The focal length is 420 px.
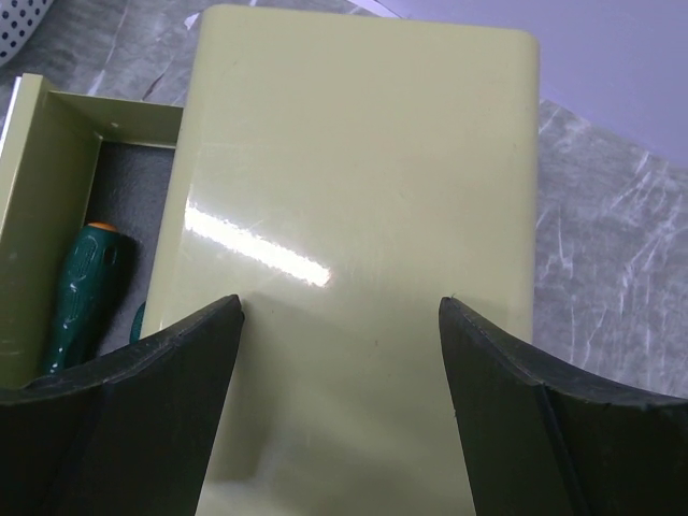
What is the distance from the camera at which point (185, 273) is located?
15.4 centimetres

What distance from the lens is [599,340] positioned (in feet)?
1.209

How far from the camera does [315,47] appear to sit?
0.168 m

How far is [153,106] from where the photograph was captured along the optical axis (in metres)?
0.235

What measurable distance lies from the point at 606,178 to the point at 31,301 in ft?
1.503

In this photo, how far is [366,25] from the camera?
0.556 ft

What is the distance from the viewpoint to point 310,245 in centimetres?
15.5

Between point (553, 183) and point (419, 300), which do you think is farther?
point (553, 183)

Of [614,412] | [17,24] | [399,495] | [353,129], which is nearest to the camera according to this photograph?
[614,412]

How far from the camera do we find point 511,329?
14.9cm

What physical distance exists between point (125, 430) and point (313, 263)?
0.286 feet

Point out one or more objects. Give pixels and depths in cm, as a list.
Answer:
- olive-yellow boxy metal tool chest (355, 215): 15.7 cm

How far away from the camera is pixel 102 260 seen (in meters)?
0.245

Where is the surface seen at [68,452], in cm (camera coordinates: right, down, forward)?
(-4.2, 2.9, 6.1)

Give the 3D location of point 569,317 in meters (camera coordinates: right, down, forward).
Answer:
(0.190, 0.054, 0.369)

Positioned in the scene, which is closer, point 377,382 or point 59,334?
point 377,382

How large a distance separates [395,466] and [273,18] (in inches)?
6.91

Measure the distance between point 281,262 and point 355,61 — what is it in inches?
3.34
